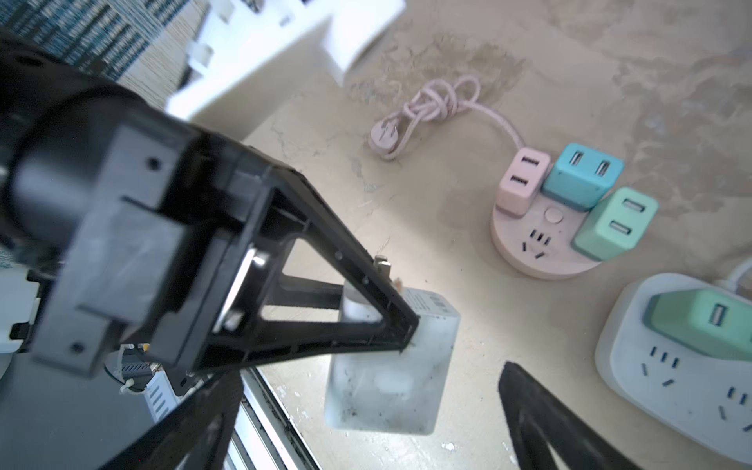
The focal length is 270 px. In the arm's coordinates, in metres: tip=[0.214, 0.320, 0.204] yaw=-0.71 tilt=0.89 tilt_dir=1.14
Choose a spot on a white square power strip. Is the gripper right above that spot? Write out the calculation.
White square power strip: at (672, 392)
Spot straight below the gripper: (385, 376)
Offset right in the image ≈ 0.167 m
Offset up in the image ≈ -0.018 m
Image right, in the arm's axes = (cos(yaw), sin(yaw)) = (cos(-0.71), sin(-0.71)) = (0.758, -0.652)
Image up, in the arm's axes = (-sin(yaw), cos(yaw)) = (0.652, 0.758)
Move = offset right · image right + offset up · image up = 0.167 · (0.758, -0.652) + (-0.018) · (0.652, 0.758) = (0.115, -0.123) m
New position = tip + move = (0.214, 0.320) + (0.115, -0.123) = (0.329, 0.197) m
Distance to move = √(0.115² + (-0.123)²) = 0.168 m
Lined up (within 0.02 m)? 0.168 ≥ 0.02, so no
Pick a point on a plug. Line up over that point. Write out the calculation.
Plug: at (586, 172)
Spot straight below the gripper: (385, 376)
Offset right in the image ≈ 0.136 m
Offset up in the image ≈ 0.123 m
Image right, in the arm's axes = (cos(yaw), sin(yaw)) = (cos(-0.71), sin(-0.71)) = (0.758, -0.652)
Image up, in the arm's axes = (-sin(yaw), cos(yaw)) = (0.652, 0.758)
Move = offset right · image right + offset up · image up = 0.136 · (0.758, -0.652) + 0.123 · (0.652, 0.758) = (0.183, 0.005) m
New position = tip + move = (0.214, 0.320) + (0.183, 0.005) = (0.397, 0.325) m
Distance to move = √(0.183² + 0.005²) = 0.183 m
Lined up before the move (within 0.02 m)? 0.183 ≥ 0.02, so no
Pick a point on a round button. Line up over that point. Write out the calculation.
Round button: at (552, 214)
Spot straight below the gripper: (385, 376)
Offset right in the image ≈ 0.122 m
Offset up in the image ≈ 0.113 m
Image right, in the arm's axes = (cos(yaw), sin(yaw)) = (cos(-0.71), sin(-0.71)) = (0.758, -0.652)
Image up, in the arm's axes = (-sin(yaw), cos(yaw)) = (0.652, 0.758)
Move = offset right · image right + offset up · image up = 0.122 · (0.758, -0.652) + 0.113 · (0.652, 0.758) = (0.166, 0.006) m
New position = tip + move = (0.214, 0.320) + (0.166, 0.006) = (0.380, 0.326) m
Distance to move = √(0.166² + 0.006²) = 0.166 m
Lined up before the move (within 0.02 m)? 0.166 ≥ 0.02, so no
